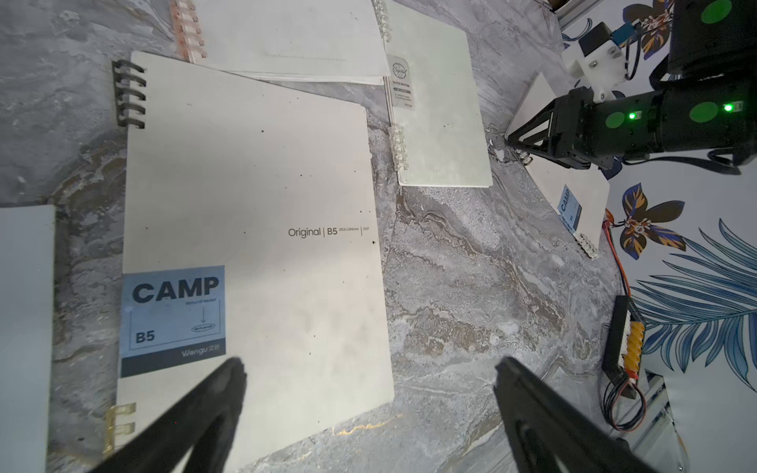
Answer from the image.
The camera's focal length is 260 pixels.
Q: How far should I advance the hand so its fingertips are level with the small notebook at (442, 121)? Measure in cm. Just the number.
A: 28.6
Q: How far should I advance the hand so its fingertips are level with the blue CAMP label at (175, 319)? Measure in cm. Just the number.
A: 6.6
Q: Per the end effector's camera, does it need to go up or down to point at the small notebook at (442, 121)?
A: up
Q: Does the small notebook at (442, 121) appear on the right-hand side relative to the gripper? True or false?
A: True
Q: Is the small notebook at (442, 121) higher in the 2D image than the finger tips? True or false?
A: True
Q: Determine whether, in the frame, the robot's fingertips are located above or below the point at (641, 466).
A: Above
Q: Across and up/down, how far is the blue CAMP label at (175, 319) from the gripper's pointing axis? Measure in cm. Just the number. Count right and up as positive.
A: -12.9, -4.2
